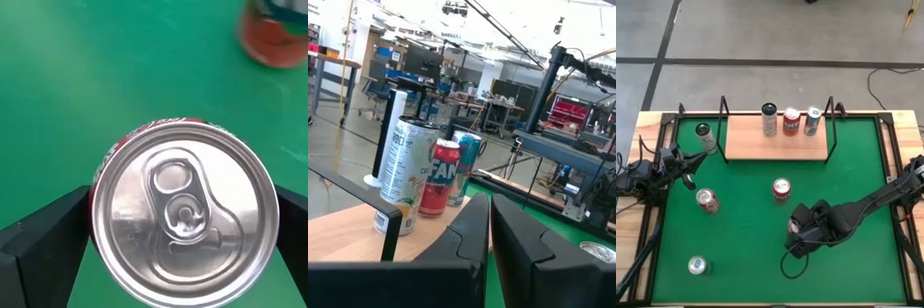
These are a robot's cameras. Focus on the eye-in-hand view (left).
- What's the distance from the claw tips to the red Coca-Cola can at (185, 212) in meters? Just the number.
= 0.021
